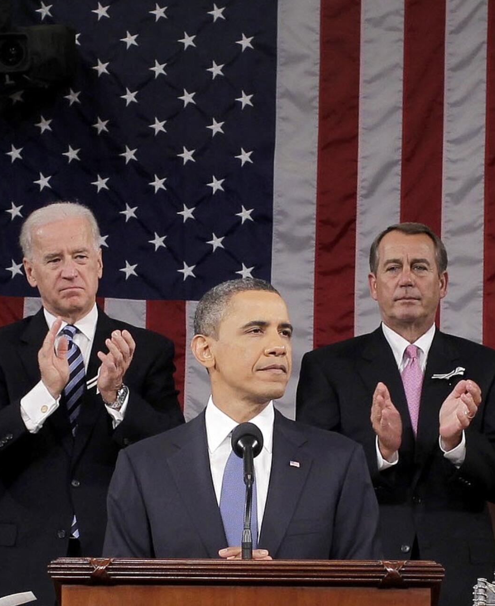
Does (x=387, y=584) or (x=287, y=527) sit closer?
(x=387, y=584)

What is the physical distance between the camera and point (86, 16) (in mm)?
13678

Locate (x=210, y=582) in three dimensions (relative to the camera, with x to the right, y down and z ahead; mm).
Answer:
(-81, 607, 6135)

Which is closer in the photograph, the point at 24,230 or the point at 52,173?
the point at 24,230

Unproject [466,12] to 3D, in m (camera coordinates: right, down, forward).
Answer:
(1.06, -1.41, 13.67)

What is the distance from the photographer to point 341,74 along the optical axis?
1371 centimetres

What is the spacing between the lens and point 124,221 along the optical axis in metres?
13.6

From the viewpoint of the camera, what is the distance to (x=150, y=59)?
13.7 metres

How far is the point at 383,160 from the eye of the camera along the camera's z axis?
13.6m

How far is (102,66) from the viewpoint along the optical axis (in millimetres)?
13677

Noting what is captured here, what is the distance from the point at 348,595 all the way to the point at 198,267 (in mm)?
7483

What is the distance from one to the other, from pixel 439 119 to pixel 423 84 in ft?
0.63

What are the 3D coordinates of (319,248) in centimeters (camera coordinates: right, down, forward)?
(34, -26, 1354)

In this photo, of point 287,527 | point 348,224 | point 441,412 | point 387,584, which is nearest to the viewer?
point 387,584

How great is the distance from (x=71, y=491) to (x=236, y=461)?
201 centimetres

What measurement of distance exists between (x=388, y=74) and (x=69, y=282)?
362 cm

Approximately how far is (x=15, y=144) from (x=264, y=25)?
1.34 metres

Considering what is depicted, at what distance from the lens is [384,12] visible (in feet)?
45.1

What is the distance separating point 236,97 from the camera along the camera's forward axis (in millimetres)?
13753

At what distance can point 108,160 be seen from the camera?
13.6 m

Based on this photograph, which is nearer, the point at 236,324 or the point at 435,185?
the point at 236,324

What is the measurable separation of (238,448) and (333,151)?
6484mm

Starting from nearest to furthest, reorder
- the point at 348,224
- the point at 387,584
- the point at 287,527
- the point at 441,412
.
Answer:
the point at 387,584, the point at 287,527, the point at 441,412, the point at 348,224
